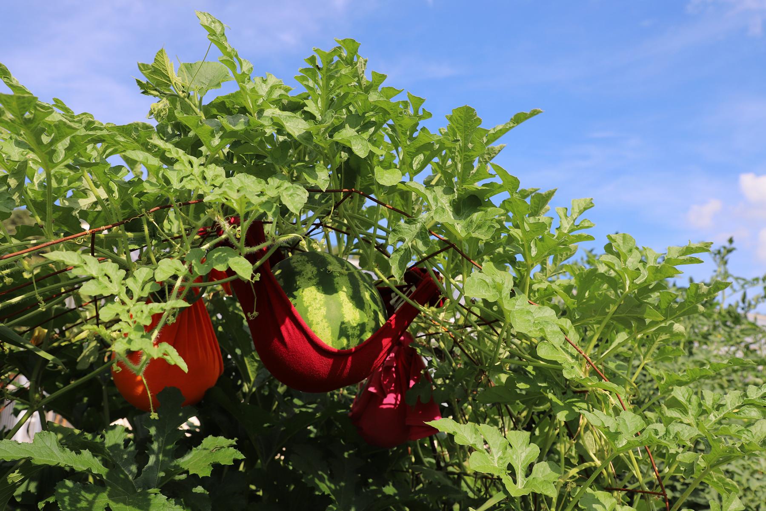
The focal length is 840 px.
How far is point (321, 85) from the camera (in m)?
1.520
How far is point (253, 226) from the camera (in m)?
1.591
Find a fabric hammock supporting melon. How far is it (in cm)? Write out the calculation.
Location: (302, 343)
Opposite edges: (245, 316), (394, 343)
Size in the image = √((394 - 245)² + (343 - 316)²) = 151 px
Physical size ≈ 28.7 cm
Distance = focal length × physical size / size in the image = 840 × 28.7 / 151 = 159.7 cm
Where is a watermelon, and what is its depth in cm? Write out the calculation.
Location: (332, 297)
Opposite edges: (285, 259), (374, 332)
Size in the image = √((374 - 285)² + (332 - 259)²) = 115 px
Physical size ≈ 22.2 cm
Distance = focal length × physical size / size in the image = 840 × 22.2 / 115 = 162.2 cm
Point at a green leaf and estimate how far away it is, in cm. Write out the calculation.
Location: (210, 456)
Opposite edges: (178, 466), (236, 442)
Size in the image = √((236 - 178)² + (466 - 442)²) = 63 px
Physical size ≈ 12.3 cm
Distance = focal length × physical size / size in the image = 840 × 12.3 / 63 = 164.0 cm
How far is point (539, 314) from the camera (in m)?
1.497
